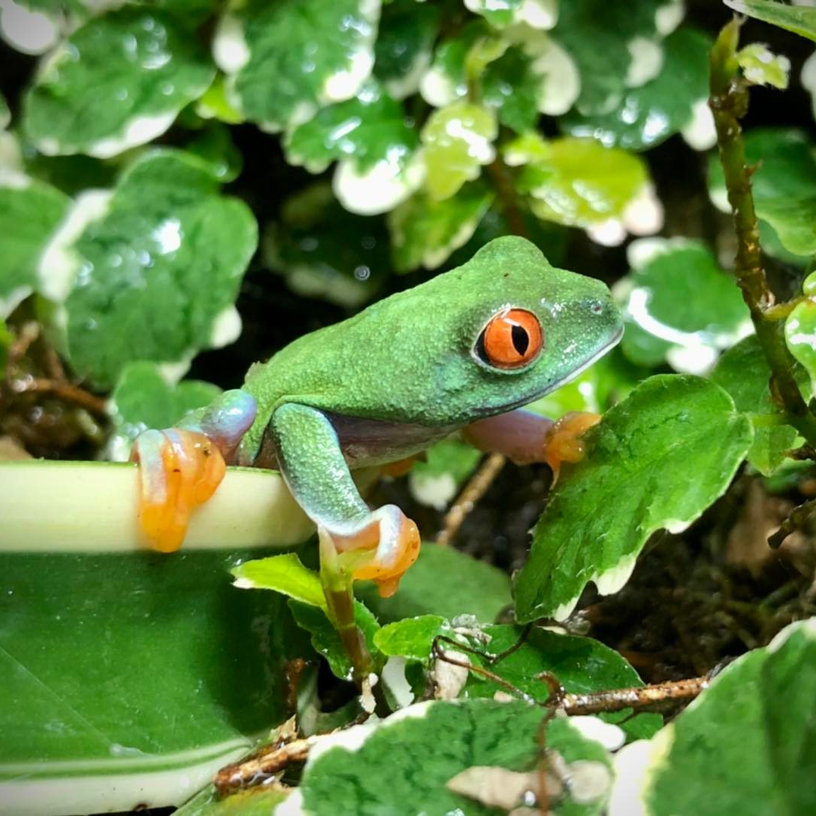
[request] Tell which is farther away: the red eyed tree frog @ (393,398) or the plant stem @ (752,255).
[reply] the red eyed tree frog
[request] Work out how far the broad green leaf @ (631,488) is from the camera's viewpoint. A rough figure will do. Don't use digits.
[reply] five inches
[request] Say which is more distant from the camera: point (205,572) or point (659,272).
[reply] point (659,272)
[request] Ranking point (718,701) and point (798,169) by distance from the camera, which comes out farther?
[reply] point (798,169)
[request] How far is the red eyed tree frog @ (393,398) away from the plant stem @ (752,255)? A rough figure will do. Don't use digits.
[reply] two inches
